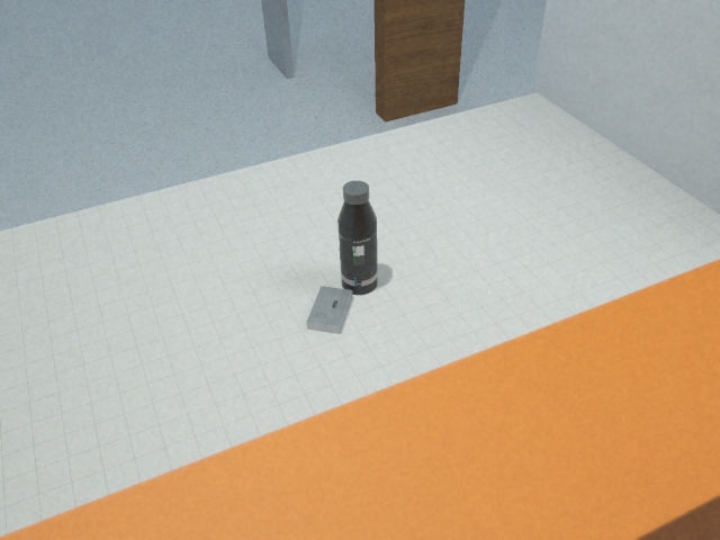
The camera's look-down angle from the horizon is 41 degrees.
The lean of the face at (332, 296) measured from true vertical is 88 degrees.
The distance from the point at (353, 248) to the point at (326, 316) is 9 centimetres.
